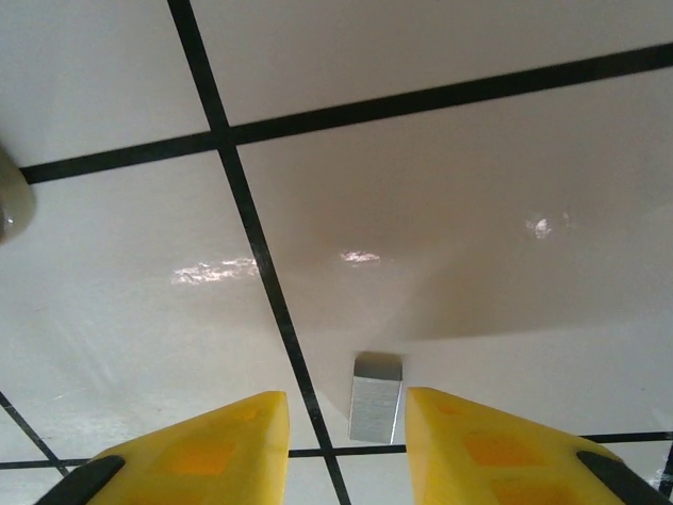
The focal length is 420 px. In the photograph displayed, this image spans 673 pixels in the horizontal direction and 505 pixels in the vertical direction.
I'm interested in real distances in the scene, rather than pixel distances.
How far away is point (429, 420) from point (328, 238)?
1.66 inches

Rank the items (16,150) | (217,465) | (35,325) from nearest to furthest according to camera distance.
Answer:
(217,465)
(16,150)
(35,325)

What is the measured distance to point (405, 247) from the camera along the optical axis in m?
0.093

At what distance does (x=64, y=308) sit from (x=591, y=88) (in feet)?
0.428

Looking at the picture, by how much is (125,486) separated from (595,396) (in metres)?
0.111

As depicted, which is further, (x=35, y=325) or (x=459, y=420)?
(x=35, y=325)

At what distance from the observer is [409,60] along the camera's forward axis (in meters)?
0.074

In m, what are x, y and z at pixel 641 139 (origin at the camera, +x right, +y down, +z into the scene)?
(0.056, -0.021, 0.077)

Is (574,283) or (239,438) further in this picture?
(574,283)

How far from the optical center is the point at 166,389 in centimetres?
12.3

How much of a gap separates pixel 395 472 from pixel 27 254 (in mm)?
122

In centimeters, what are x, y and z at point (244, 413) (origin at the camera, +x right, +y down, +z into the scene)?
(-1.7, 3.0, 7.8)

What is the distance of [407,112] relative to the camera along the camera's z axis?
0.256 ft

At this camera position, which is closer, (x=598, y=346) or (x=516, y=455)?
(x=516, y=455)

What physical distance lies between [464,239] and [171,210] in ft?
0.211

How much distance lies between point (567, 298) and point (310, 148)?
0.219 ft

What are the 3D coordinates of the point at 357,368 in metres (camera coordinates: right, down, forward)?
(0.006, 0.031, 0.112)

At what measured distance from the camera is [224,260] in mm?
98

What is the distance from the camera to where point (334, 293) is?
0.329ft

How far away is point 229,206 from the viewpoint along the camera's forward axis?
0.299 ft

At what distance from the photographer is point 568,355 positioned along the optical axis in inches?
4.09

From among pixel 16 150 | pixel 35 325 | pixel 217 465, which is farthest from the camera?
pixel 35 325

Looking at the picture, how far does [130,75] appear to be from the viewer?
0.259 feet
